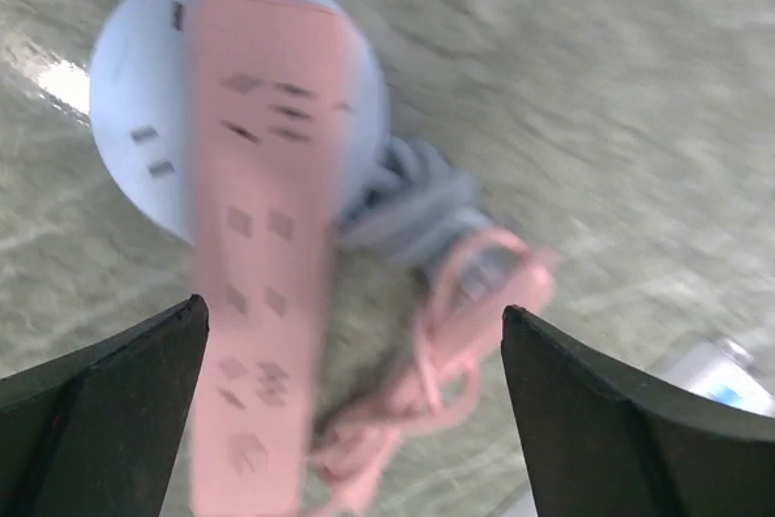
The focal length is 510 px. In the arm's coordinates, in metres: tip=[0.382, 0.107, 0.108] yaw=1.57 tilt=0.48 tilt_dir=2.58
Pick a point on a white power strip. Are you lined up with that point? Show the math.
White power strip: pixel (710, 371)
Going straight down, the gripper lands at: (328, 253)
Gap right in the image: about 0.251 m
Gap up in the image: about -0.131 m
Image right, in the arm's axes = (cos(yaw), sin(yaw)) = (cos(1.57), sin(1.57)) = (0.001, 1.000)
Image up, in the arm's axes = (-sin(yaw), cos(yaw)) = (-1.000, 0.001)
Move = gap right * image right + gap up * image up = 0.251 * (0.001, 1.000) + (-0.131) * (-1.000, 0.001) = (0.131, 0.251) m
Goal = tip + move = (0.382, 0.107) + (0.131, 0.251) = (0.513, 0.358) m
Distance to move = sqrt(0.131^2 + 0.251^2) = 0.283 m
Lined up (within 0.02 m)? 0.283 >= 0.02, so no
